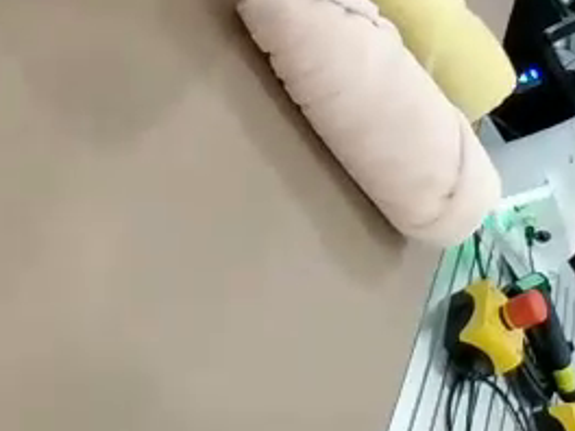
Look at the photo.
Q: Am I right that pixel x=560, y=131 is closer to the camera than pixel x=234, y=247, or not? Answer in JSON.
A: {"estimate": false}
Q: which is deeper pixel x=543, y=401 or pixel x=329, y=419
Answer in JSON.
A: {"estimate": "pixel x=543, y=401"}
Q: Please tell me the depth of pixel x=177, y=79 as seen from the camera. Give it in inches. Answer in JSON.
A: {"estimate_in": 16.2}
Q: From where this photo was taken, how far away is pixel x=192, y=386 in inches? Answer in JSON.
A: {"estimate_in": 13.4}
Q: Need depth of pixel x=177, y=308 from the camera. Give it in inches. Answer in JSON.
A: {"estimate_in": 13.9}
